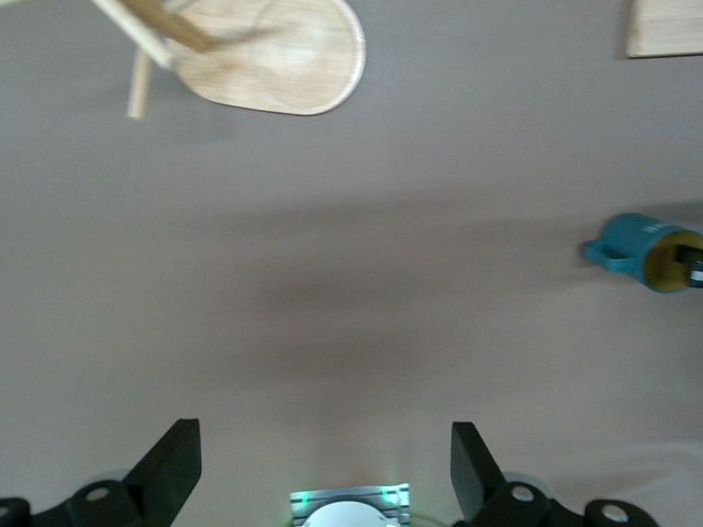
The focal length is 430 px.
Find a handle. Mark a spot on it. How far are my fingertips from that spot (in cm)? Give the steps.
Where the fingertips would meet: pixel (328, 429), depth ≈ 16.4 cm
Handle: pixel (594, 251), depth ≈ 55.0 cm
Ahead = object depth − fingertip depth = 55.0 − 16.4 = 38.6 cm
Right of the fingertips ≈ 32.3 cm
Down from the fingertips ≈ -8.3 cm
Straight-line distance = √(ahead² + right² + down²) = √(38.6² + 32.3² + (-8.3)²) = 51.0 cm
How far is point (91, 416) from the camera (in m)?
0.63
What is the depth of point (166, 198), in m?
0.53
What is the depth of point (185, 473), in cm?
13.7
